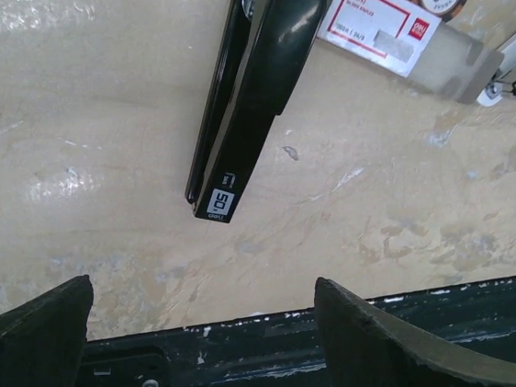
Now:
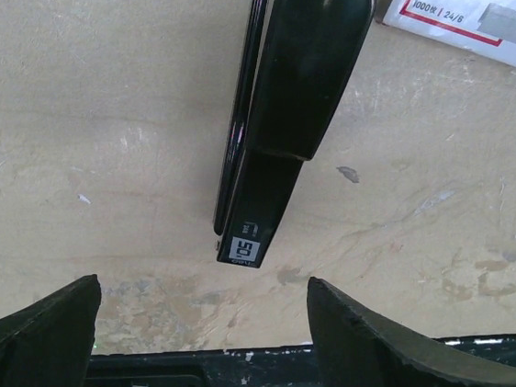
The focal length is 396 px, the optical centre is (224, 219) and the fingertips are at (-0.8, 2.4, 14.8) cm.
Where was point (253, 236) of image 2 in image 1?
[230, 187]
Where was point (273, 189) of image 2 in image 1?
[250, 142]
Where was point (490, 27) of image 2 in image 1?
[380, 45]
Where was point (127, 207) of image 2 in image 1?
[111, 180]
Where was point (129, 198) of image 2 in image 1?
[113, 171]
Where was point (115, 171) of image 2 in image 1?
[105, 146]
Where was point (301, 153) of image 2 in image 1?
[275, 108]
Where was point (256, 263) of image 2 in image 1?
[227, 217]
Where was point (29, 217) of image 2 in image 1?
[14, 190]
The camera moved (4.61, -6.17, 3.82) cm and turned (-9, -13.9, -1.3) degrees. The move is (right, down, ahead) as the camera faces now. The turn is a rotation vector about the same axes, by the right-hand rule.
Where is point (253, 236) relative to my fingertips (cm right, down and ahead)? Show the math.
Match in image 1: (230, 187)
Lens distortion: small
Without the rotation = (230, 187) rotated by (9, 13.9, 1.3) degrees = (332, 122)
Parallax in y = 122 - 236 = -114 px
Pixels from centre = 122 - 219 = -97 px
Depth = (focal length * move down - pixels from centre * move ahead) / parallax = (396 * (-6.17) - (-97) * 3.82) / (-114) = (-2443.32 - (-370.54)) / (-114) = -2072.78 / (-114) = 18.2 cm
Right of the camera = (x - centre x) * depth / focal length = (253 - 224) * 18.2 / 396 = 1.3 cm
Down from the camera = (y - centre y) * depth / focal length = (236 - 219) * 18.2 / 396 = 0.8 cm
From the fingertips = (right, down, depth) - fingertips = (1.3, 0.8, 18.2) - (-0.8, 2.4, 14.8) = (2.1, -1.6, 3.4) cm
Would closing now pinch that exact spot? no
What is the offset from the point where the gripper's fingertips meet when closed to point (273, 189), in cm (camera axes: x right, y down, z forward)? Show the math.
Match in image 1: (250, 142)
Lens distortion: small
Without the rotation = (250, 142) rotated by (9, 13.9, 1.3) degrees = (357, 71)
Parallax in y = 71 - 189 = -118 px
Pixels from centre = 71 - 219 = -148 px
Depth = (focal length * move down - pixels from centre * move ahead) / parallax = (396 * (-6.17) - (-148) * 3.82) / (-118) = (-2443.32 - (-565.36)) / (-118) = -1877.96 / (-118) = 15.9 cm
Right of the camera = (x - centre x) * depth / focal length = (273 - 224) * 15.9 / 396 = 2.0 cm
Down from the camera = (y - centre y) * depth / focal length = (189 - 219) * 15.9 / 396 = -1.2 cm
From the fingertips = (right, down, depth) - fingertips = (2.0, -1.2, 15.9) - (-0.8, 2.4, 14.8) = (2.8, -3.6, 1.1) cm
Would closing now pinch that exact spot? no
